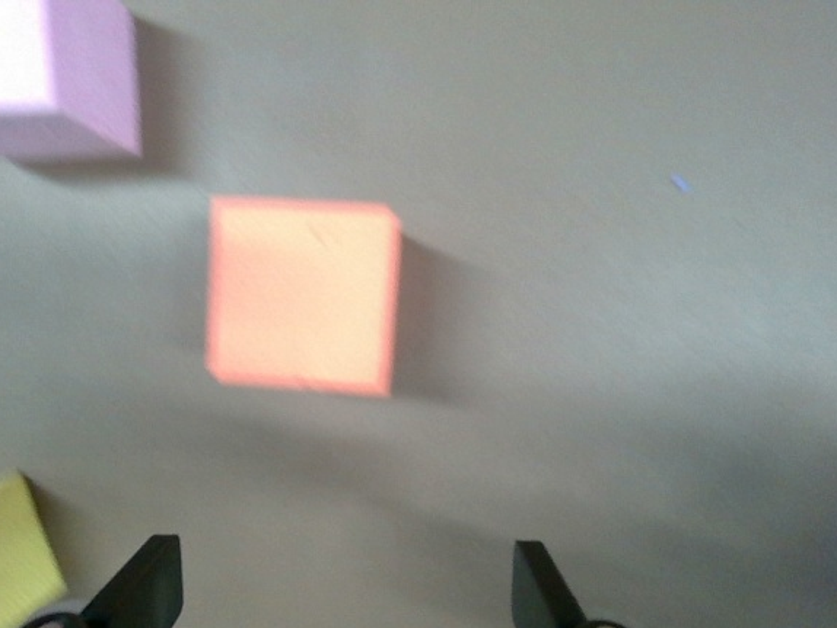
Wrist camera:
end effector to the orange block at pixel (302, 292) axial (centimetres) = 2.8
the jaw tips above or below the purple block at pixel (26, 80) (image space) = below
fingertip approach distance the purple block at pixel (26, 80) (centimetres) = 3.7
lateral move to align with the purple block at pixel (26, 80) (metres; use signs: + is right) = -0.109
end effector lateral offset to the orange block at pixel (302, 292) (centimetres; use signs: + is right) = -1.6
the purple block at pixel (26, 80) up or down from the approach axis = up
